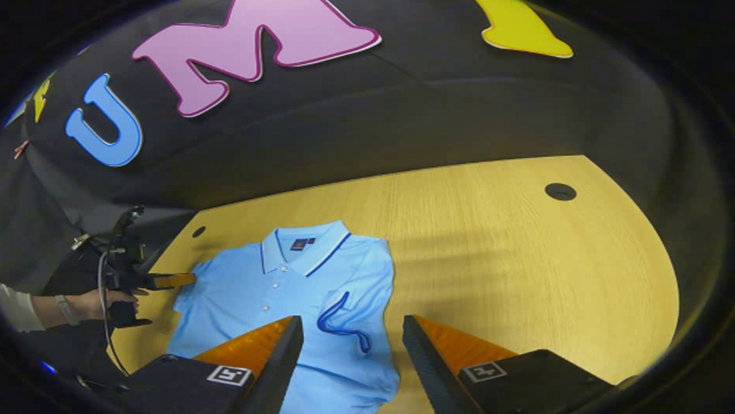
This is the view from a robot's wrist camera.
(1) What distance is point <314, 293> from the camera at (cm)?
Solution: around 34.0 cm
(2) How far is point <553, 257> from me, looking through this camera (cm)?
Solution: around 27.0 cm
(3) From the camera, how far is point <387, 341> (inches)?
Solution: around 10.2 in
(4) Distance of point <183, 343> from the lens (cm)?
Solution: around 30.9 cm
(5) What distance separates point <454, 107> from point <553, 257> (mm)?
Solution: around 316 mm
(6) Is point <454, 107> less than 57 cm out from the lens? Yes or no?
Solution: yes
